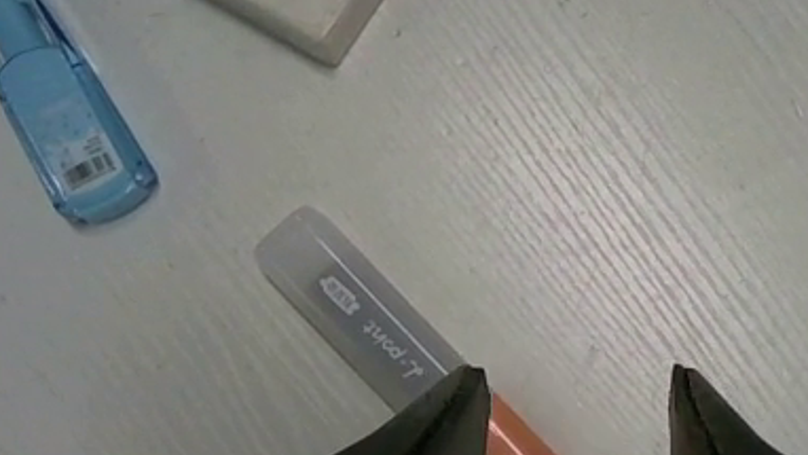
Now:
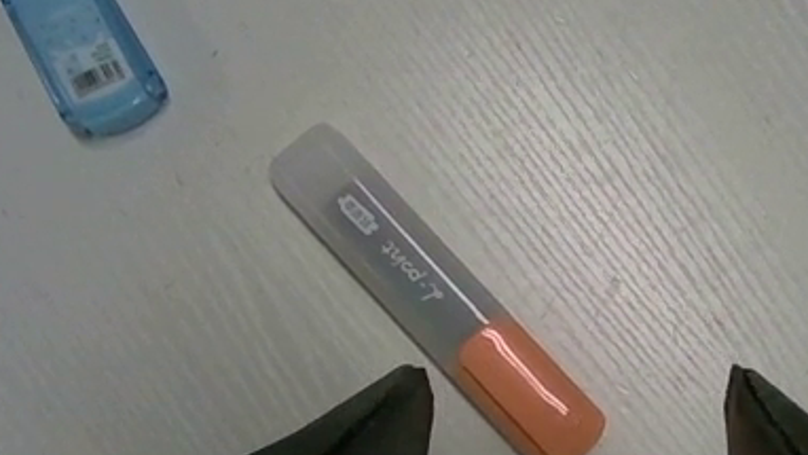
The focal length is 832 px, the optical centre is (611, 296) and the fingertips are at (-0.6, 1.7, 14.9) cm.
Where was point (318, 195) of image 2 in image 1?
[302, 276]
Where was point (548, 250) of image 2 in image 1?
[528, 322]
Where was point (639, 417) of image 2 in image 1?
out of view
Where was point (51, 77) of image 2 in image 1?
[46, 170]
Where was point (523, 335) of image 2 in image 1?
[503, 407]
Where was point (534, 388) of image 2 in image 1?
out of view
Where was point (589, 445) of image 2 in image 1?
out of view
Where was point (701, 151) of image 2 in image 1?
[676, 219]
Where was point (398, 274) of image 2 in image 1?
[380, 352]
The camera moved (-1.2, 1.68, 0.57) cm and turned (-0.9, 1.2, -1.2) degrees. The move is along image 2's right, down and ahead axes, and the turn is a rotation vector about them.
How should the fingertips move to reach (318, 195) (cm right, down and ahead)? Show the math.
In image 1: (302, 276)
Lens distortion: small
With the camera's turn undone = (302, 276) rotated by (0.9, -1.2, 1.2) degrees = (282, 256)
Shift in y = 256 - 195 = 61 px
Pixels from centre = 256 - 296 = -40 px
Depth = (focal length * move down - pixels from centre * move ahead) / shift = (832 * 1.68 - (-40) * 0.57) / 61 = (1397.76 - (-22.8)) / 61 = 1420.56 / 61 = 23.3 cm
Right of the camera = (x - centre x) * depth / focal length = (318 - 611) * 23.3 / 832 = -8.2 cm
Down from the camera = (y - centre y) * depth / focal length = (195 - 296) * 23.3 / 832 = -2.8 cm
From the fingertips = (right, down, depth) - fingertips = (-8.2, -2.8, 23.3) - (-0.6, 1.7, 14.9) = (-7.6, -4.5, 8.4) cm
Between the fingers? no
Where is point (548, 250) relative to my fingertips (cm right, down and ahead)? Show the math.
In image 1: (528, 322)
Lens distortion: small
With the camera's turn undone = (528, 322) rotated by (0.9, -1.2, 1.2) degrees = (510, 307)
Shift in y = 307 - 250 = 57 px
Pixels from centre = 307 - 296 = 11 px
Depth = (focal length * move down - pixels from centre * move ahead) / shift = (832 * 1.68 - 11 * 0.57) / 57 = (1397.76 - 6.27) / 57 = 1391.49 / 57 = 24.4 cm
Right of the camera = (x - centre x) * depth / focal length = (548 - 611) * 24.4 / 832 = -1.8 cm
Down from the camera = (y - centre y) * depth / focal length = (250 - 296) * 24.4 / 832 = -1.3 cm
From the fingertips = (right, down, depth) - fingertips = (-1.8, -1.3, 24.4) - (-0.6, 1.7, 14.9) = (-1.2, -3.0, 9.5) cm
Between the fingers? no
